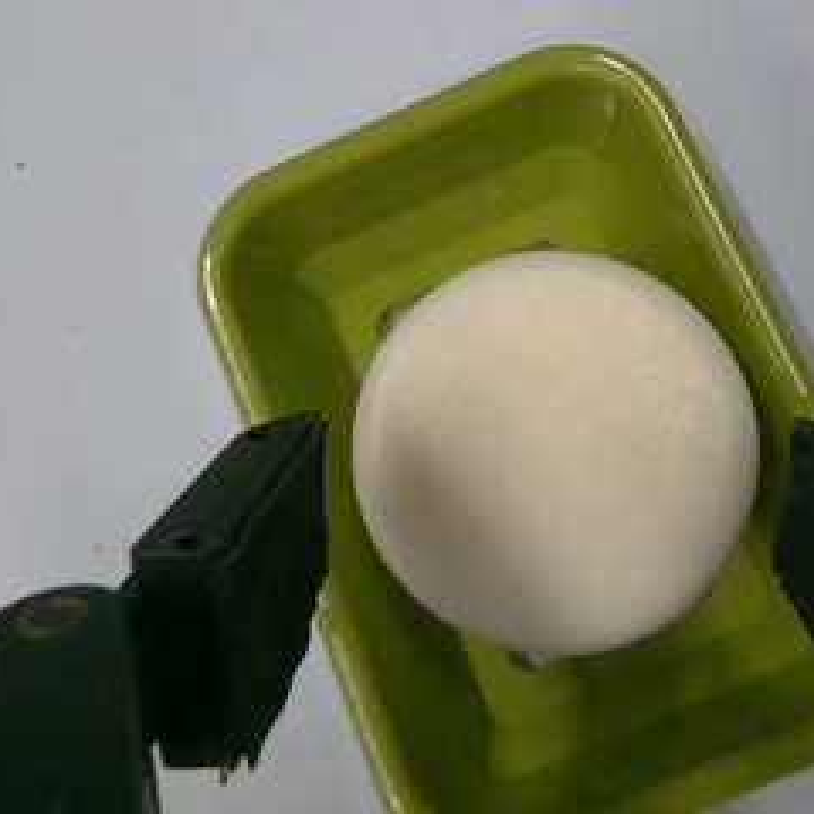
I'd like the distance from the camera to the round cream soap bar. About 0.111m from the camera.
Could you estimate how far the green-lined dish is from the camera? Approximately 0.147m.
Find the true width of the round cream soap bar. That'd be about 0.061m.
